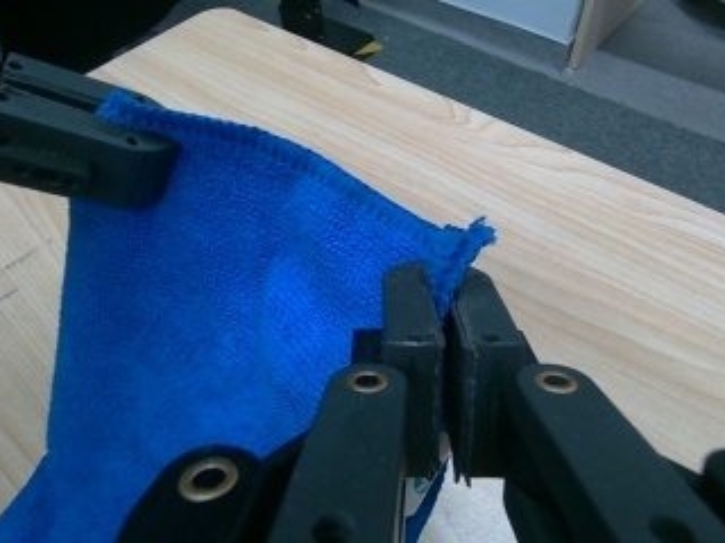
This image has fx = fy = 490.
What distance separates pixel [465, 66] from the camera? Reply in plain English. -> Pixel [465, 66] has a depth from the camera of 139 cm.
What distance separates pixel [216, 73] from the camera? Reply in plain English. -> Pixel [216, 73] has a depth from the camera of 41 cm.
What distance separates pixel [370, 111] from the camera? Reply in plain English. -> Pixel [370, 111] has a depth from the camera of 37 cm.
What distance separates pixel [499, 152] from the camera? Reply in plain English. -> Pixel [499, 152] has a depth from the camera of 33 cm.
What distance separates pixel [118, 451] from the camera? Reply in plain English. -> Pixel [118, 451] has a depth from the camera of 14 cm.
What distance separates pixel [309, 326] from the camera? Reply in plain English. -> Pixel [309, 326] has a depth from the camera of 12 cm.
